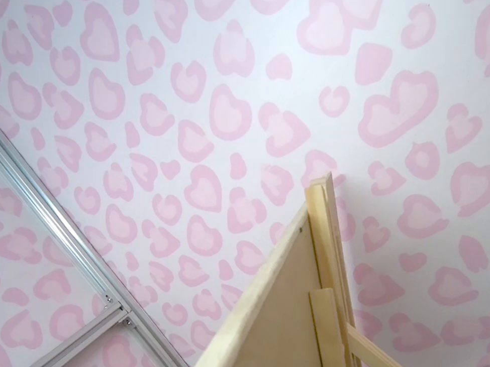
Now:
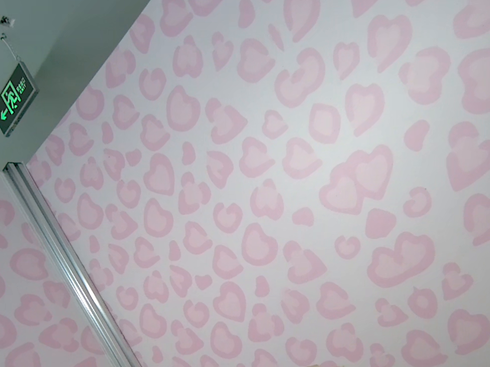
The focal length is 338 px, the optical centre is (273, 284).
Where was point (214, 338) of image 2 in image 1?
[190, 234]
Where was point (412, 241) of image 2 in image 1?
[412, 81]
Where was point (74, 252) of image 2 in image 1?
[17, 152]
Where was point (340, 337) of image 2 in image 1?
hidden
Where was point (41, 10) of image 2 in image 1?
out of view
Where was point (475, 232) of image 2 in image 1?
[488, 58]
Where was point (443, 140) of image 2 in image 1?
out of view
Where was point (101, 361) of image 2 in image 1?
[71, 273]
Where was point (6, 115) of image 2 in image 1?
out of view
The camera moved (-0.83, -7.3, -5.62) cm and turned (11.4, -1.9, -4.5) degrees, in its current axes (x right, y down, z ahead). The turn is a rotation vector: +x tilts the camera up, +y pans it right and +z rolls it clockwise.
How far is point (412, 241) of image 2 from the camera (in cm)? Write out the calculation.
Match in image 1: (412, 81)
Lens distortion: small, but non-square pixels can throw off triangulation
Depth: about 50.2 cm
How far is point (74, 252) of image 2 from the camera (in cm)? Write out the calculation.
Match in image 1: (17, 152)
Lens distortion: small, but non-square pixels can throw off triangulation
Depth: about 75.7 cm
